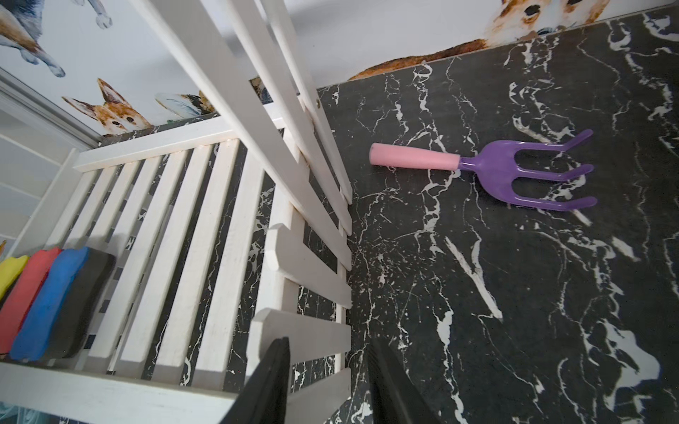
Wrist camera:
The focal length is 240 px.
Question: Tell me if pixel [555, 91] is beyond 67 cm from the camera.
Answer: nope

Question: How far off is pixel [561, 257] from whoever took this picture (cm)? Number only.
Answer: 21.5

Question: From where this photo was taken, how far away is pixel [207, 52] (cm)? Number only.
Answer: 7.3

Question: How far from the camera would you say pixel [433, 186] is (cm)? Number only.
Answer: 27.8

